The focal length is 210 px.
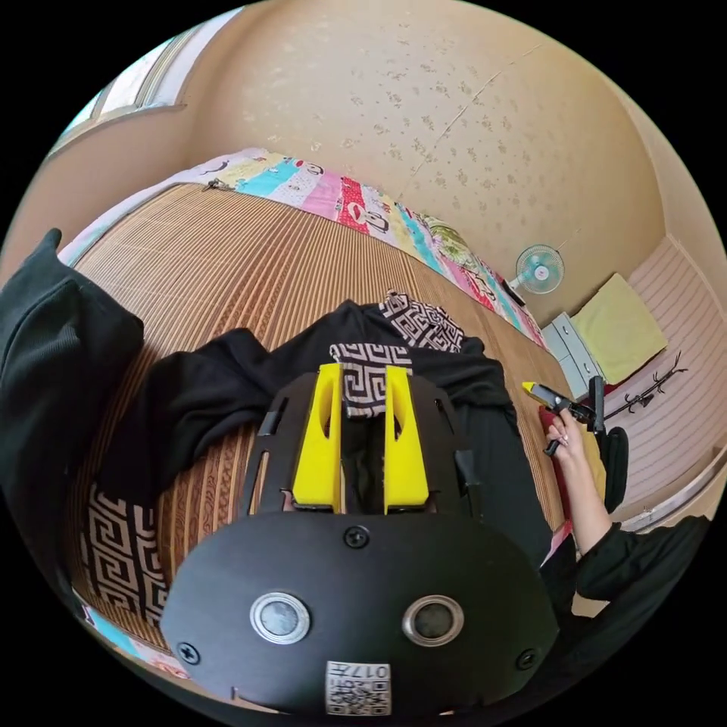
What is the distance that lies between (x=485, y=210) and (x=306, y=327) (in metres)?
1.593

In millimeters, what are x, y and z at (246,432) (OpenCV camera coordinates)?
(-133, 68, 204)

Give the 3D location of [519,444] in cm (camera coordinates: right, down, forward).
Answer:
(34.8, 17.1, 40.0)

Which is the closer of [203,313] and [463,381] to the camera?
[203,313]

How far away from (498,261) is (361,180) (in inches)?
48.16

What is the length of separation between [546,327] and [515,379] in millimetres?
2086

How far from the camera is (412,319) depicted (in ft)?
1.366

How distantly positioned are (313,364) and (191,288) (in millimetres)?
230

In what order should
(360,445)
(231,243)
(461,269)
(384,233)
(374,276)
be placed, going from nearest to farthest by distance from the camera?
(360,445) < (231,243) < (374,276) < (384,233) < (461,269)

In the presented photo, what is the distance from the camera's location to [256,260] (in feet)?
1.088

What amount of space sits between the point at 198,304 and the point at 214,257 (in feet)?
0.393

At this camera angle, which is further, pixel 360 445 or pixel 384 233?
pixel 384 233

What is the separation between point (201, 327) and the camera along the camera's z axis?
229 millimetres

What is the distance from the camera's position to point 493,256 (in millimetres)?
1399

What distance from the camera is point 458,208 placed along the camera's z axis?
1.119 meters

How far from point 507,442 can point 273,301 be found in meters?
0.524

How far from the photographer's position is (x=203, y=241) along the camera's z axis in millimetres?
290

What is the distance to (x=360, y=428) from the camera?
24.4 centimetres

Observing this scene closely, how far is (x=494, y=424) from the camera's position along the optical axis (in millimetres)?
388

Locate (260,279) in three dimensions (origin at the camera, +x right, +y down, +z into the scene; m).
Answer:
(-0.183, -0.152, 0.316)

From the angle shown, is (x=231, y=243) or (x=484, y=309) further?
(x=484, y=309)

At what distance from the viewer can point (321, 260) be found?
0.420 m

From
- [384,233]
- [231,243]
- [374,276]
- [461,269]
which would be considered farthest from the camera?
[461,269]
